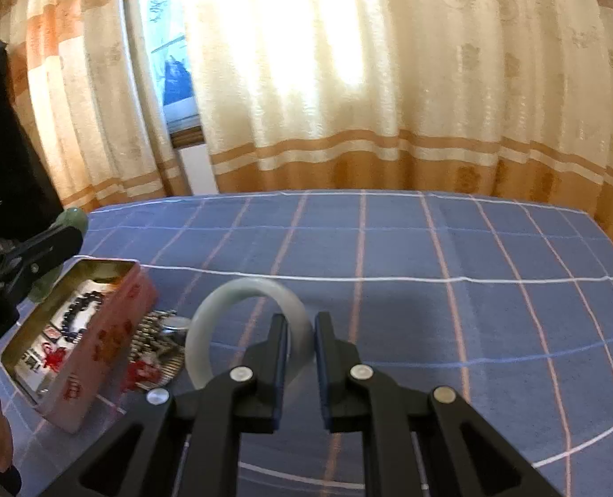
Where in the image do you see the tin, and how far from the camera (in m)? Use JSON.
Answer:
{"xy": [82, 339], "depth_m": 0.165}

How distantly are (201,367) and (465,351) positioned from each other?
0.604ft

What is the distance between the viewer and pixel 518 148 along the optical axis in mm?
581

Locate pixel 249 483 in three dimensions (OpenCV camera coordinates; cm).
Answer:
(-3.3, 14.3, 11.7)

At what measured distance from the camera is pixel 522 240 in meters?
0.27

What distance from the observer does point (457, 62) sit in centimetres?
47.8

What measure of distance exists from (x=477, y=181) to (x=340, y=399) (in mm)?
736

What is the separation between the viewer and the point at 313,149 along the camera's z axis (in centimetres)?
68.0

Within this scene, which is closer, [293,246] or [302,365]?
[302,365]

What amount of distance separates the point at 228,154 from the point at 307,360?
0.74 meters

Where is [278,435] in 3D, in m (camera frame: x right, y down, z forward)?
(-0.017, 0.121, 0.145)

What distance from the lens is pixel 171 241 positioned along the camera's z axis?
361 mm

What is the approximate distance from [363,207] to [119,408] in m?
0.36

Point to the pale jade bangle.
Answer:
(247, 331)

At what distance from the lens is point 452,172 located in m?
0.64

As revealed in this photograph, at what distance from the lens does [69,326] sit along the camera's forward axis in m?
0.23

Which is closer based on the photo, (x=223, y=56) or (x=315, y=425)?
(x=315, y=425)

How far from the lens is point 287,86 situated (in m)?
0.60

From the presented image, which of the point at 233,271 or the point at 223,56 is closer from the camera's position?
the point at 233,271
